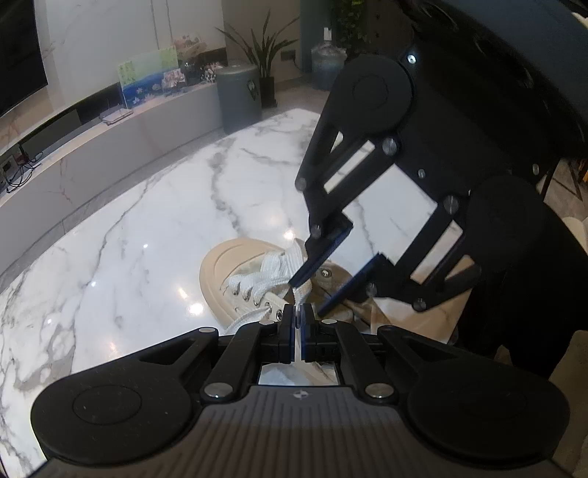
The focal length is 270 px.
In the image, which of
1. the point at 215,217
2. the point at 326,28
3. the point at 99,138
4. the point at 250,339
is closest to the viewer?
the point at 250,339

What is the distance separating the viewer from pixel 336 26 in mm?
1869

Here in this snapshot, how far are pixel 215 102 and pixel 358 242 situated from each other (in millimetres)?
1479

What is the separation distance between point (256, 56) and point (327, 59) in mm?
646

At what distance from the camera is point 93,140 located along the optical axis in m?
1.01

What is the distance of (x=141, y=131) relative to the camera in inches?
47.43

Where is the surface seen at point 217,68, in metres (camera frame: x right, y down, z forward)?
(-0.476, -1.030, 1.316)

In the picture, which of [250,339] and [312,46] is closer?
[250,339]

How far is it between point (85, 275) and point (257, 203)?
0.994 ft

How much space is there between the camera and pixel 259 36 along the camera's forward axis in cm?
148.8

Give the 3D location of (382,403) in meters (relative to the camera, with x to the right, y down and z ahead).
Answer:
(0.019, 0.037, 0.055)

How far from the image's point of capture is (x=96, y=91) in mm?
1046

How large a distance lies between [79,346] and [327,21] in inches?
104.71

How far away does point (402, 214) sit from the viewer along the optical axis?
1.319ft

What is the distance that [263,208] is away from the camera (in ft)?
1.36

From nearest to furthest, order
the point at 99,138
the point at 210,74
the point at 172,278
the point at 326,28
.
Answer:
1. the point at 172,278
2. the point at 99,138
3. the point at 210,74
4. the point at 326,28

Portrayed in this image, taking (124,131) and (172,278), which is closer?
(172,278)

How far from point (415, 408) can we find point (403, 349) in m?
0.04

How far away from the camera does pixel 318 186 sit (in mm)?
192

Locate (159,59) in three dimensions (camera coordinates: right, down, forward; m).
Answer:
(-0.827, -1.101, 1.195)

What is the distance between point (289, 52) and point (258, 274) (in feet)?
7.67

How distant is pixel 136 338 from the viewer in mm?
270

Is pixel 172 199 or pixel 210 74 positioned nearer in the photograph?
pixel 172 199
